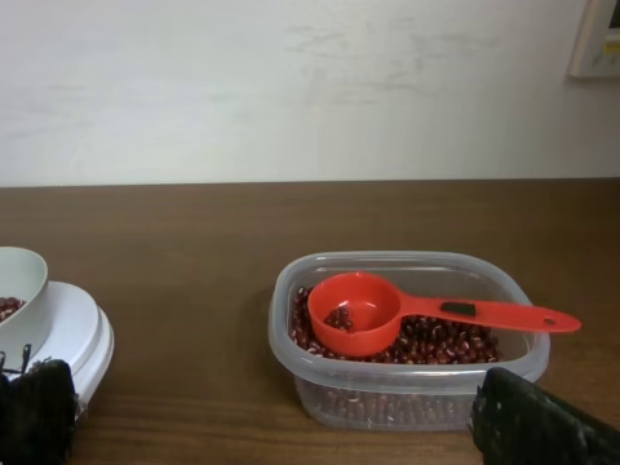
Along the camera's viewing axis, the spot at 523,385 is 8.4 cm out.
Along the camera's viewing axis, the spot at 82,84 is 55.6 cm out.
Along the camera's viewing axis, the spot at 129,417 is 27.7 cm out.
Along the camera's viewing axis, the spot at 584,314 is 37.5 cm out.
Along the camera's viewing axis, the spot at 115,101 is 56.8 cm out.
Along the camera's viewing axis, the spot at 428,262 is 31.5 cm out.
